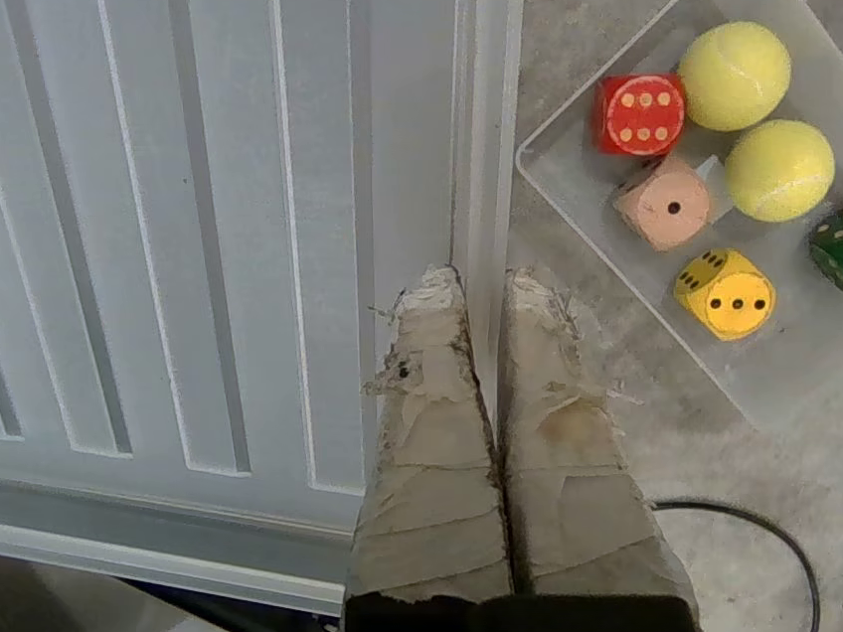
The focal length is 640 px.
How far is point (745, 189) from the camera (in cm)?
40.8
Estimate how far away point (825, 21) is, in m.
0.416
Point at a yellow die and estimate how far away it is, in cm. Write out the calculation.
Pixel: (725, 290)
Opposite edges: (692, 261), (761, 324)
Apparent size = √((761 - 692)² + (324 - 261)²) = 93 px
True size ≈ 6.3 cm
Depth = focal length × true size / apparent size = 640 × 6.3 / 93 = 43.4 cm
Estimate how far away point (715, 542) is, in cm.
55.2
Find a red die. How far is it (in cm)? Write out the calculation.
Pixel: (636, 124)
Opposite edges: (593, 115), (684, 115)
Apparent size = 684 - 593 = 91 px
True size ≈ 5.4 cm
Depth = focal length × true size / apparent size = 640 × 5.4 / 91 = 38.0 cm
